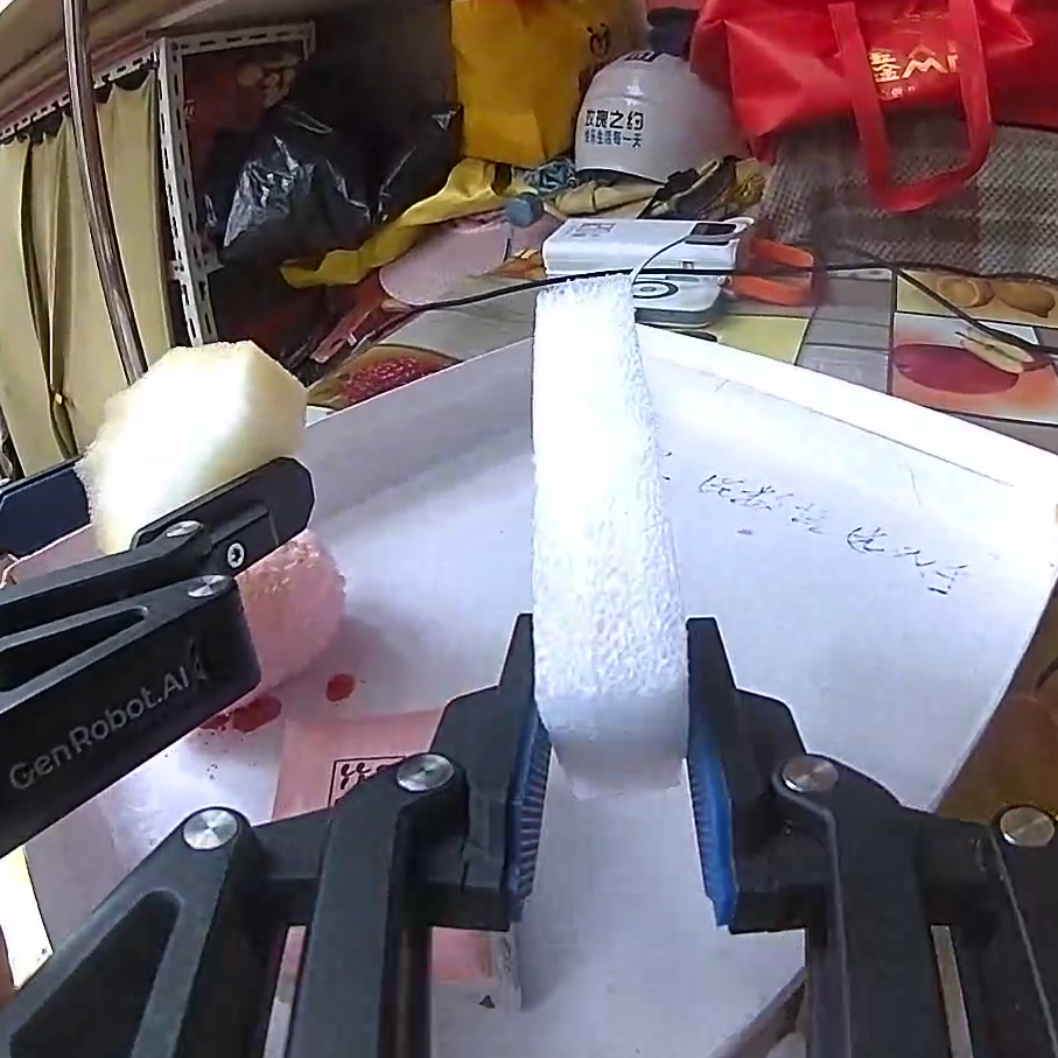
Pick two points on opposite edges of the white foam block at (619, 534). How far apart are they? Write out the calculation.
Actual size: about 2.1 cm
Endpoints: (534, 538), (671, 533)
Apparent size = sqrt((671 - 534)^2 + (538 - 533)^2) = 137 px
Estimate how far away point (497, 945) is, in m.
0.11
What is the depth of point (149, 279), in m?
0.84
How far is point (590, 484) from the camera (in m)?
0.11
